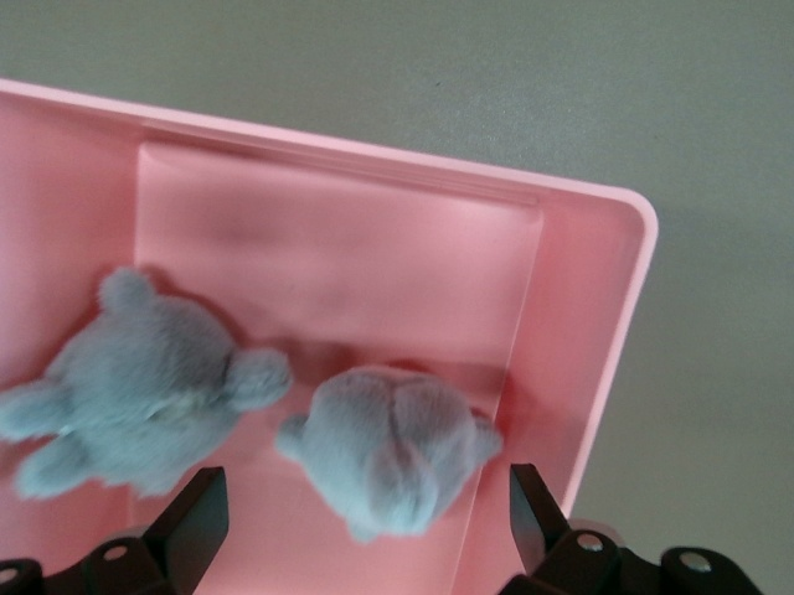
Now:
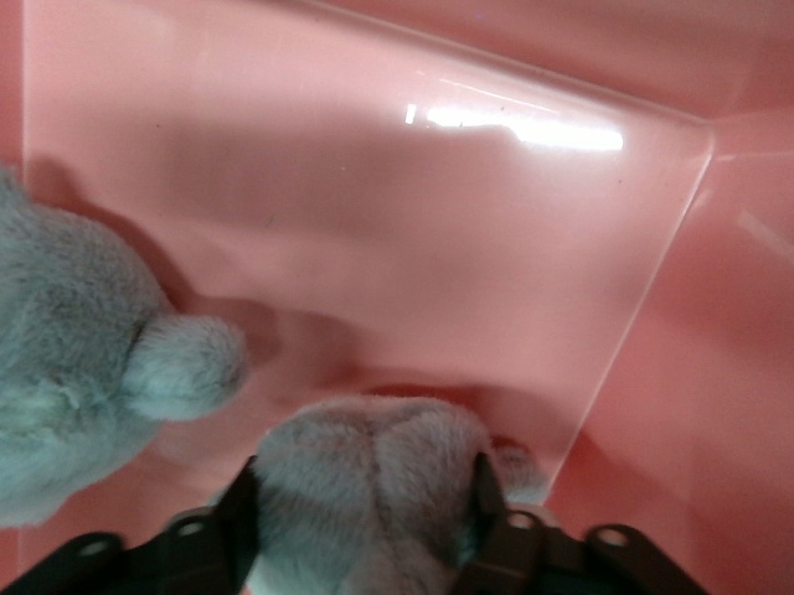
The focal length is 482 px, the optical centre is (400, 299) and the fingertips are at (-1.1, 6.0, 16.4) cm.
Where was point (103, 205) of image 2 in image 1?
[187, 289]
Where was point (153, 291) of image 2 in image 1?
[228, 337]
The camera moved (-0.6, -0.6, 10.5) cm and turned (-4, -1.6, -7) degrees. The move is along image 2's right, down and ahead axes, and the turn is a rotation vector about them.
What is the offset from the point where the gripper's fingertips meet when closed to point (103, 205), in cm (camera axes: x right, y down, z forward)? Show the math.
Match in image 1: (187, 289)
Lens distortion: small
Corrected for the turn = (187, 289) rotated by (4, 1.6, 7) degrees = (207, 231)
Shift in x = 207 − 103 = 104 px
Pixels from centre = 207 − 400 = -193 px
Depth = (focal length × move right − pixels from centre × move ahead) ÷ shift = (482 × (-0.6) − (-193) × 10.5) ÷ 104 = (-289.2 − (-2026.5)) ÷ 104 = 1737.3 ÷ 104 = 16.7 cm
Right of the camera = (x − centre x) × depth ÷ focal length = (103 − 400) × 16.7 ÷ 482 = -10.3 cm
Down from the camera = (y − centre y) × depth ÷ focal length = (205 − 299) × 16.7 ÷ 482 = -3.3 cm
From the fingertips = (right, down, depth) − fingertips = (-10.3, -3.3, 16.7) − (-1.1, 6.0, 16.4) = (-9.2, -9.3, 0.3) cm
Between the fingers? no
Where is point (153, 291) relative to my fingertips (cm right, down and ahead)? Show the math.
Match in image 1: (228, 337)
Lens distortion: small
Corrected for the turn = (228, 337) rotated by (4, 1.6, 7) degrees = (242, 283)
Shift in x = 242 − 153 = 89 px
Pixels from centre = 242 − 400 = -158 px
Depth = (focal length × move right − pixels from centre × move ahead) ÷ shift = (482 × (-0.6) − (-158) × 10.5) ÷ 89 = (-289.2 − (-1659)) ÷ 89 = 1369.8 ÷ 89 = 15.4 cm
Right of the camera = (x − centre x) × depth ÷ focal length = (153 − 400) × 15.4 ÷ 482 = -7.9 cm
Down from the camera = (y − centre y) × depth ÷ focal length = (291 − 299) × 15.4 ÷ 482 = -0.3 cm
From the fingertips = (right, down, depth) − fingertips = (-7.9, -0.3, 15.4) − (-1.1, 6.0, 16.4) = (-6.8, -6.3, -1.0) cm
Between the fingers? no
